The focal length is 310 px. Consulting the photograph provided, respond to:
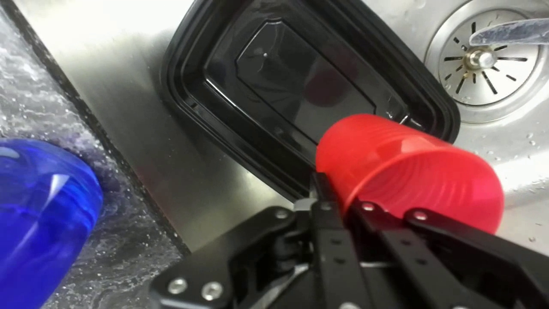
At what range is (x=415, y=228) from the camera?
116 mm

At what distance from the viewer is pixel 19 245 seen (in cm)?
11.5

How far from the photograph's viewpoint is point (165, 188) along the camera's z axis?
223mm

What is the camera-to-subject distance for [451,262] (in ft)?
0.361

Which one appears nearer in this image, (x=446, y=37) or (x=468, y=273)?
(x=468, y=273)

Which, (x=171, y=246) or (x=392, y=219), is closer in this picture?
(x=392, y=219)

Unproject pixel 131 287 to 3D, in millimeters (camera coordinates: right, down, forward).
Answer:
(-101, 93, 223)

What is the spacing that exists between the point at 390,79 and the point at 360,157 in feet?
0.496

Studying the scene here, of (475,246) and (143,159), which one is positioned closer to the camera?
(475,246)

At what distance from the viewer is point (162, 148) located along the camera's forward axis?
0.240m

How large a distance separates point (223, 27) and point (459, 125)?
8.28 inches

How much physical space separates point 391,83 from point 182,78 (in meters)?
0.179

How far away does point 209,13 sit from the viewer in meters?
0.242

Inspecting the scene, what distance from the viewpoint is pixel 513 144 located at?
0.308 metres

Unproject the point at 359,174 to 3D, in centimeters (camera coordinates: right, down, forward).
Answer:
(3.7, 0.8, 13.7)

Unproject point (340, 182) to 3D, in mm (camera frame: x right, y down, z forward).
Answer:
(31, 12, 149)

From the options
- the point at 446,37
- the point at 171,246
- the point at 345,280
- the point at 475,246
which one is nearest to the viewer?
the point at 345,280

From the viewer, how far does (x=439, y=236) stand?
111 mm

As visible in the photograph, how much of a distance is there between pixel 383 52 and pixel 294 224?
0.175 meters

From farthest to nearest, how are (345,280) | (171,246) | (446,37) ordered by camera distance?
(446,37) → (171,246) → (345,280)

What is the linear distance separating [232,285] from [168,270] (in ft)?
0.062

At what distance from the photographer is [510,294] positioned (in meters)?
0.095

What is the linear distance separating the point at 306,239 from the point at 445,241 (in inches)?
1.94
